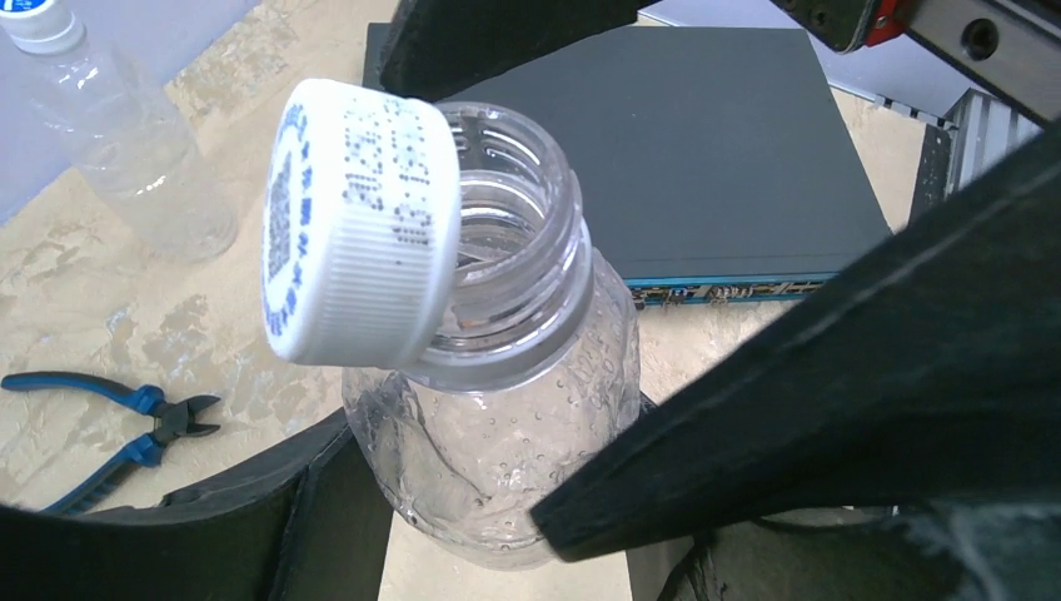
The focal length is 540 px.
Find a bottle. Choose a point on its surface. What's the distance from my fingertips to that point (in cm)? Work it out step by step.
Where the fingertips would meet: pixel (510, 392), depth: about 14.8 cm
Bottle: pixel (100, 103), depth: about 30.6 cm
Forward = object depth - fingertip depth = 30.6 - 14.8 = 15.8 cm
Right of the fingertips: about -24.3 cm
Down from the fingertips: about -13.9 cm
Total distance = sqrt(forward^2 + right^2 + down^2) = sqrt(15.8^2 + (-24.3)^2 + (-13.9)^2) = 32.1 cm
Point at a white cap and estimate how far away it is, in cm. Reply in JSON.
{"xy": [363, 194], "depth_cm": 4.8}
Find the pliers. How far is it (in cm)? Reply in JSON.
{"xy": [145, 400], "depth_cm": 36.8}
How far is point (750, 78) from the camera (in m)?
0.515
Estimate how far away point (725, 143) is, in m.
0.477
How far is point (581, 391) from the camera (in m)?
0.083
